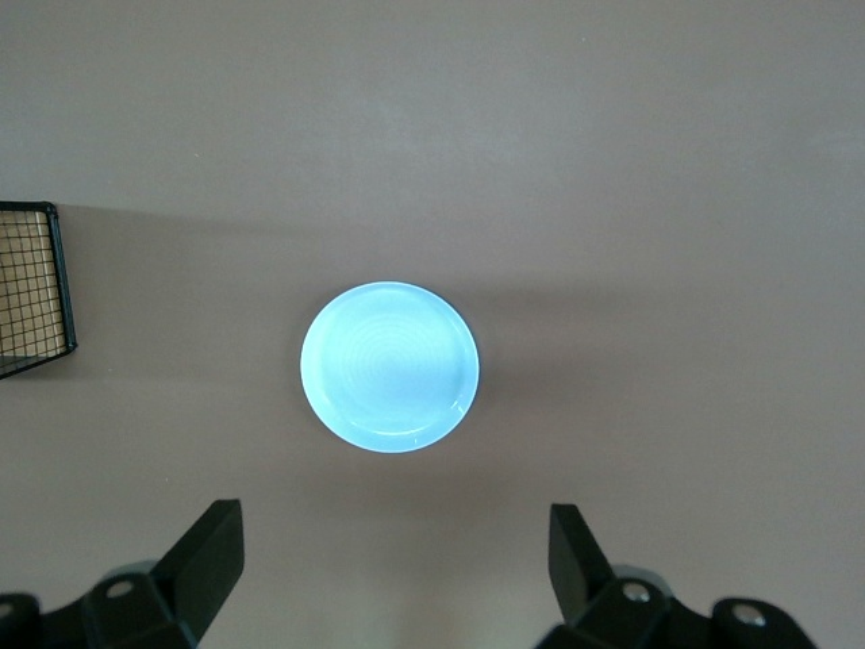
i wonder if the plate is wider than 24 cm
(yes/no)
no
